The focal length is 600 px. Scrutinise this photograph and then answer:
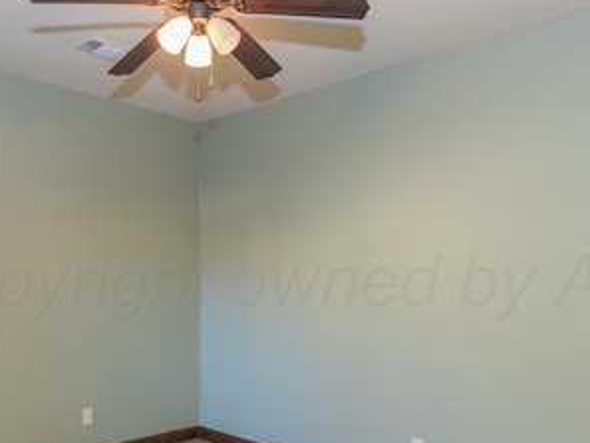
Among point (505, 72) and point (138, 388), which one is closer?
point (505, 72)

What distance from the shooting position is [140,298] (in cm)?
440

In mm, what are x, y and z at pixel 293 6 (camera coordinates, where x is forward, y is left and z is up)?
(2129, 23, 708)

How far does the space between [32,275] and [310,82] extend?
7.32ft

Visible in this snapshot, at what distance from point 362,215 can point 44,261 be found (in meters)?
2.11

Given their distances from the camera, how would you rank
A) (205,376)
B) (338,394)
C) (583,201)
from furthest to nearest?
1. (205,376)
2. (338,394)
3. (583,201)

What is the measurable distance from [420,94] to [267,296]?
5.59 feet

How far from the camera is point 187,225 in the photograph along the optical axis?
15.8 ft

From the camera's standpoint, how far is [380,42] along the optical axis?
357 cm

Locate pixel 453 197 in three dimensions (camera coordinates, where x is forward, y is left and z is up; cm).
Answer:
(363, -87, 12)

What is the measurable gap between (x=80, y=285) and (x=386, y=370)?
2.12m

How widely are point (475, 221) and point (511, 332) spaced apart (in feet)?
2.07

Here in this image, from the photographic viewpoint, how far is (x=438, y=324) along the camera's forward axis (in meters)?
3.62

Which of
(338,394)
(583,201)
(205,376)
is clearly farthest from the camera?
(205,376)

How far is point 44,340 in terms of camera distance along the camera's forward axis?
12.3 ft

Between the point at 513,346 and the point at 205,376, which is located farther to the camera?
the point at 205,376

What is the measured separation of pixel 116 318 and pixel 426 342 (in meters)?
2.14

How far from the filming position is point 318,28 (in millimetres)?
3368

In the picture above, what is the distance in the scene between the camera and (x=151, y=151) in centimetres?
461

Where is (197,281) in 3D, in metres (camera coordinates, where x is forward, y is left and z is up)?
(4.87, 0.81, -0.50)

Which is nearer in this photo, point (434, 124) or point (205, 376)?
point (434, 124)

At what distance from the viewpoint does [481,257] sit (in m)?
3.51

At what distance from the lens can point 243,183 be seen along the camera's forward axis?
184 inches
